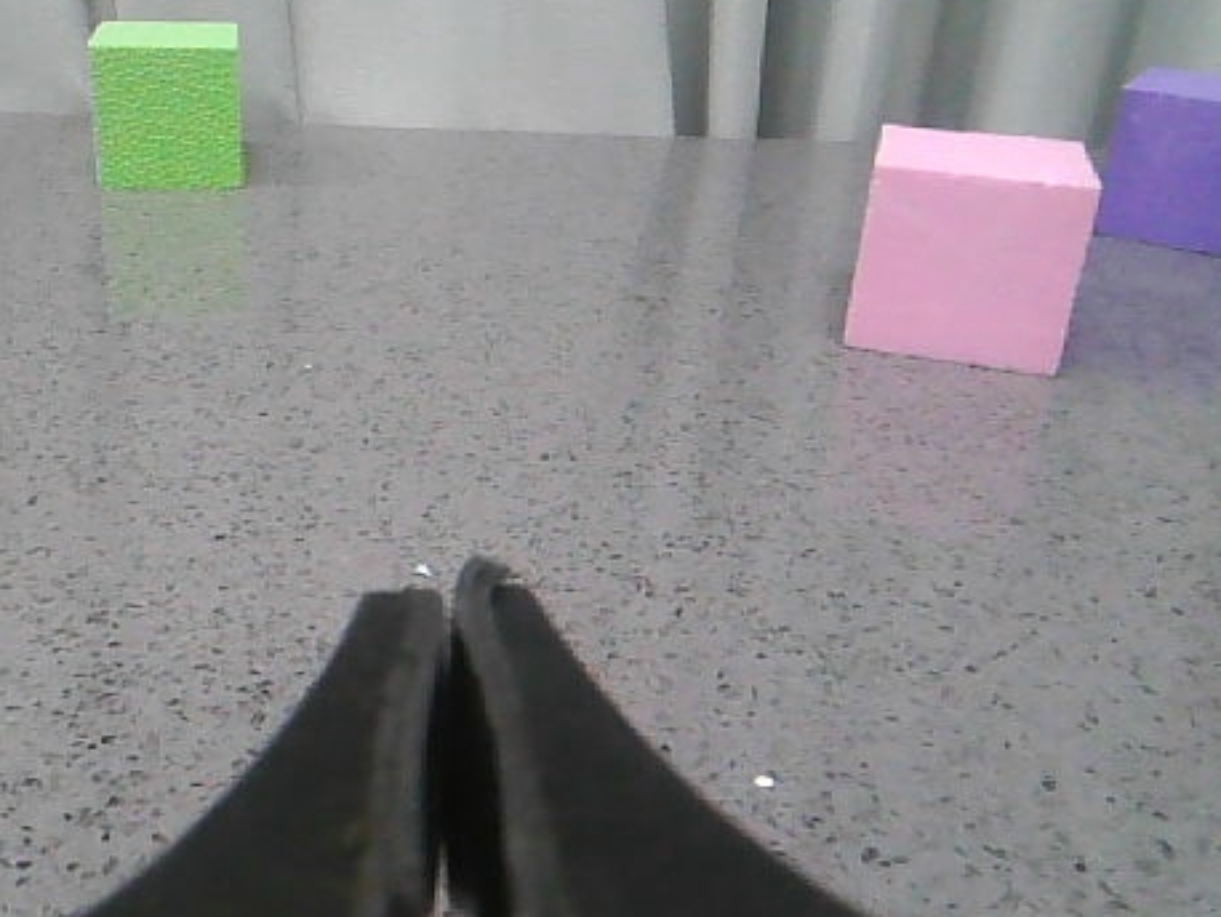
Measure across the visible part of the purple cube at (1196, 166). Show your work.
Actual size ≈ 7.5 cm
Edge pixels: (1180, 250), (1214, 72)
Size in the image = √((1214 − 1180)² + (250 − 72)²) = 181 px
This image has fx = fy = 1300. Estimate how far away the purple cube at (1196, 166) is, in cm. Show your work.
Depth = focal length × actual size / size in the image = 1300 × 7.5 / 181 = 53.9 cm
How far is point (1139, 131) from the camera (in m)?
0.518
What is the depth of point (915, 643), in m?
0.269
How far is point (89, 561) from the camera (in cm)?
28.8
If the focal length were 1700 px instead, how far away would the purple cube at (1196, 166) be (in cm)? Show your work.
Depth = focal length × actual size / size in the image = 1700 × 7.5 / 181 = 70.4 cm
